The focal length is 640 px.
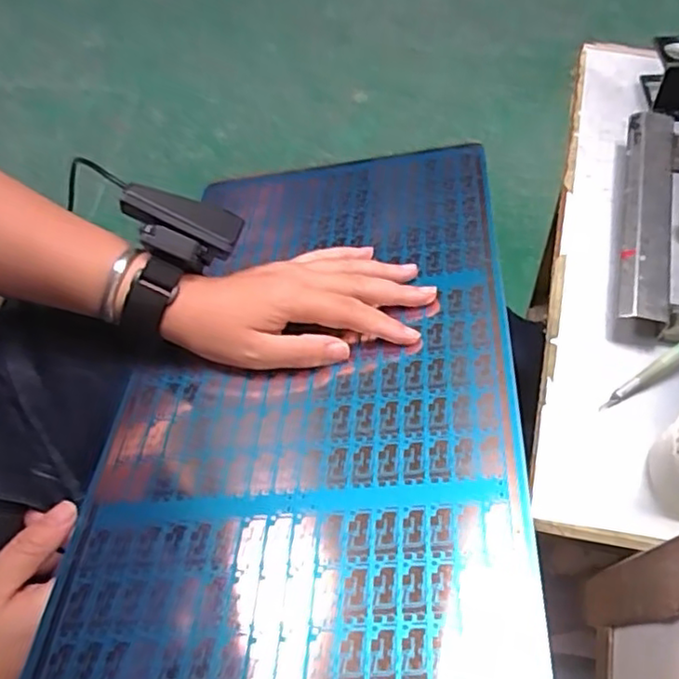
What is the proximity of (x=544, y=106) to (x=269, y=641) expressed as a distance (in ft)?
3.83

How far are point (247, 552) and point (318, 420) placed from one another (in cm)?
8.5

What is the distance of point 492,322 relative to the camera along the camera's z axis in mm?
397

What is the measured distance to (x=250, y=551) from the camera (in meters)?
0.33

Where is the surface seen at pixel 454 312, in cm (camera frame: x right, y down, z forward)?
(7.6, -1.7, 41.0)

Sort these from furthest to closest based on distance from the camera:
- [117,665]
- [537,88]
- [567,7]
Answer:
[567,7]
[537,88]
[117,665]

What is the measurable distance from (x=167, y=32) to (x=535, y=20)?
757 millimetres

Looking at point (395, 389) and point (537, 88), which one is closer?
point (395, 389)

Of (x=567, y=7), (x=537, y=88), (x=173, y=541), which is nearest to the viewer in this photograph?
(x=173, y=541)

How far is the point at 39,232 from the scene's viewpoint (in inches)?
16.03

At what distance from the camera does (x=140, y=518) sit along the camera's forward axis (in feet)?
1.18

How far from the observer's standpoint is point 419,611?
0.29 metres

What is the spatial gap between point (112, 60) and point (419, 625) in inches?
53.99

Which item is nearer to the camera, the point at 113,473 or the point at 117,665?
the point at 117,665

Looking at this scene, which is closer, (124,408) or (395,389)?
(395,389)

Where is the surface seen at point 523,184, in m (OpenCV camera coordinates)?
(0.345, -0.286, 1.161)

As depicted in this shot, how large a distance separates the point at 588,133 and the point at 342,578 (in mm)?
446

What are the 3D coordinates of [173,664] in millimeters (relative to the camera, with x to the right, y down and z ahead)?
(-76, 154, 305)

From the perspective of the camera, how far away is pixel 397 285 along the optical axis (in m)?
0.42

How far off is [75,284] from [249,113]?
0.97 m

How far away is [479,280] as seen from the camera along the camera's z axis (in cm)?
42.5

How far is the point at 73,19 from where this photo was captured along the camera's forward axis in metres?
1.47

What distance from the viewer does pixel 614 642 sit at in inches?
10.57
